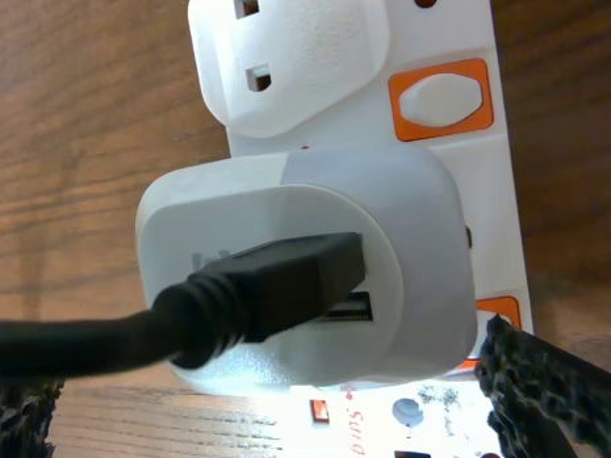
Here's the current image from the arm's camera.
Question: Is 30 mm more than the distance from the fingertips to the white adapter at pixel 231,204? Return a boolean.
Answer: false

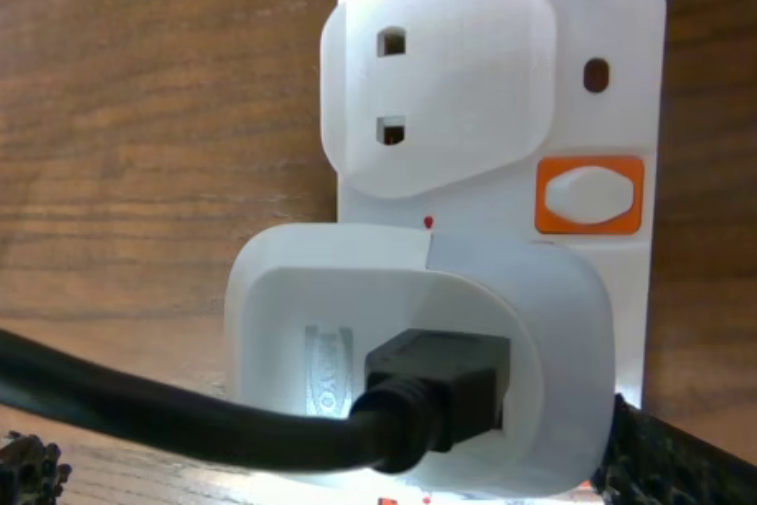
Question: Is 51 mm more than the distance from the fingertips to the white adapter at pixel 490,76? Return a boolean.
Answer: false

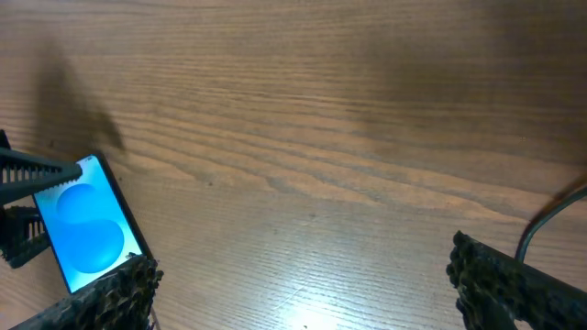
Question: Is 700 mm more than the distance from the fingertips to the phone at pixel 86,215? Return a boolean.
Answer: true

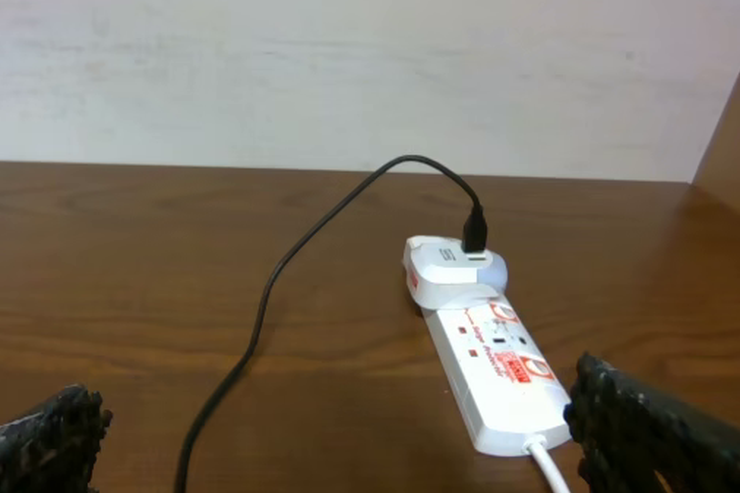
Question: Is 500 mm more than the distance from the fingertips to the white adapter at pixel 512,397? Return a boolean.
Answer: true

